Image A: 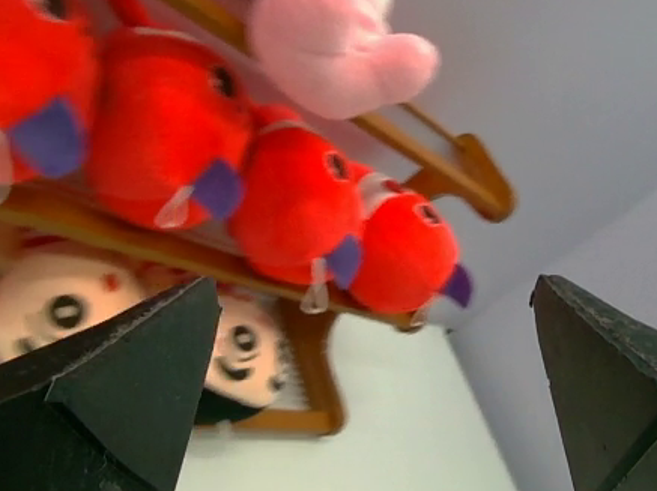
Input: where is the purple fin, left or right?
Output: Left
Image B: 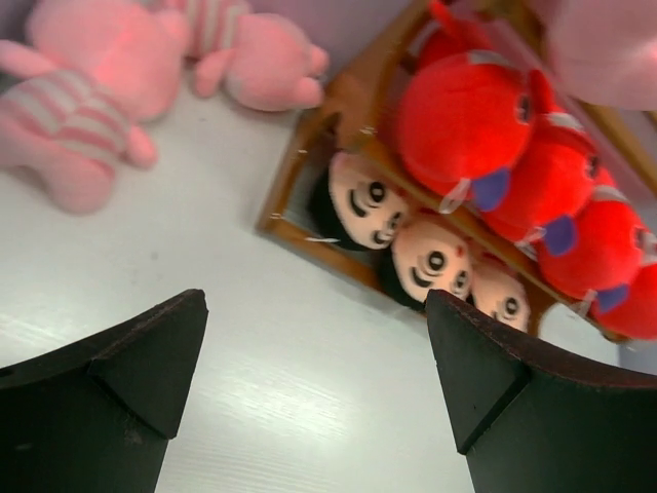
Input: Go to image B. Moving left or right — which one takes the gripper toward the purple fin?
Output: Right
